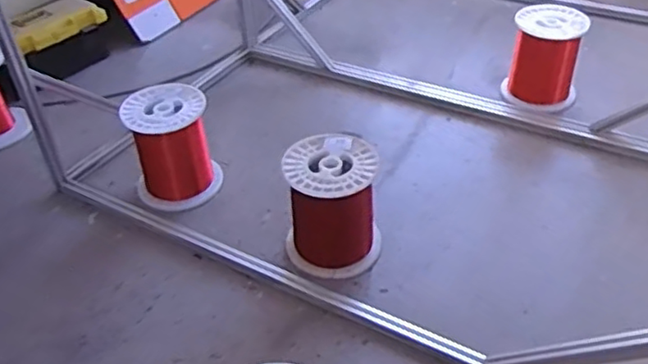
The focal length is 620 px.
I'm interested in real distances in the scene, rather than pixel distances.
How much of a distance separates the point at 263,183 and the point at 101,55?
932 mm

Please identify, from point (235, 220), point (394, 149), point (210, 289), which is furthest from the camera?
point (394, 149)

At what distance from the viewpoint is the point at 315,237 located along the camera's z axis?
1302mm

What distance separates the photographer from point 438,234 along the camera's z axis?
1403 millimetres

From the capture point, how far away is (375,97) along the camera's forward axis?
180.4cm

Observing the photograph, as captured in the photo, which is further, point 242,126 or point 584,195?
point 242,126

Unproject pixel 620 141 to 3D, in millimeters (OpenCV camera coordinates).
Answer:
(755, -103, 1588)

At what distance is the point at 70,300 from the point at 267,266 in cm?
41.8

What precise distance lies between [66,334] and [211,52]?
44.14 inches

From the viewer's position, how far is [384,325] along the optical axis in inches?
46.60

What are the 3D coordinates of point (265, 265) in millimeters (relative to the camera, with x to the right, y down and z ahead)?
(-127, 181, 1356)

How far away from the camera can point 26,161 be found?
5.359ft

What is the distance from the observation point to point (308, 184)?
4.001ft

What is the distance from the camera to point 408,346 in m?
1.16

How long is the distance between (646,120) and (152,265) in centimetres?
124.0

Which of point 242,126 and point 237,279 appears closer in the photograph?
point 237,279

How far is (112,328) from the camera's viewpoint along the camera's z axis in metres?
1.23

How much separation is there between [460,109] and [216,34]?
901 mm

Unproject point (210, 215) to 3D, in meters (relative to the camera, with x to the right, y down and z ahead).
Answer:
(-0.271, 0.079, 1.487)

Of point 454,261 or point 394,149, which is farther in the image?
point 394,149

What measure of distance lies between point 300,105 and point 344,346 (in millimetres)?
814

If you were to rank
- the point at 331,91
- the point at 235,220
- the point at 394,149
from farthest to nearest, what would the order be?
the point at 331,91
the point at 394,149
the point at 235,220

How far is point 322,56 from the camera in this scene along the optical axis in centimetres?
199.9
